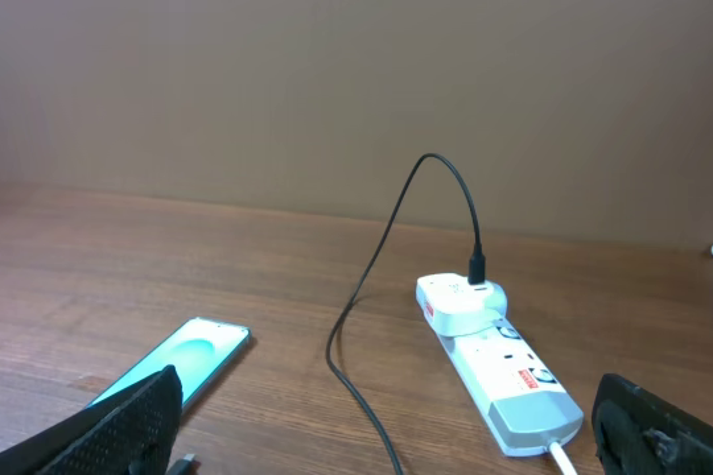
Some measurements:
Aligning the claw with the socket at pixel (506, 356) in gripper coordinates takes 9 cm right and 16 cm down.
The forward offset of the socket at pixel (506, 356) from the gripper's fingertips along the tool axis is 20 cm.
